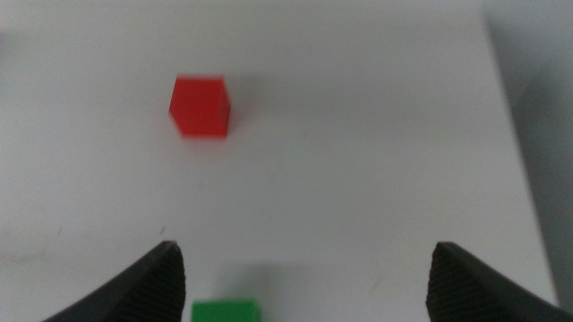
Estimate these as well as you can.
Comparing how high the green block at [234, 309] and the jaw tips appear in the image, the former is lower.
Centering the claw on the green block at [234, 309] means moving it 46 mm to the left and 146 mm down.
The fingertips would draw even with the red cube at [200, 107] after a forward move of 309 mm.
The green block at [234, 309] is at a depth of 318 mm.
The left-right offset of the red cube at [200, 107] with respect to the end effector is 95 mm to the left.
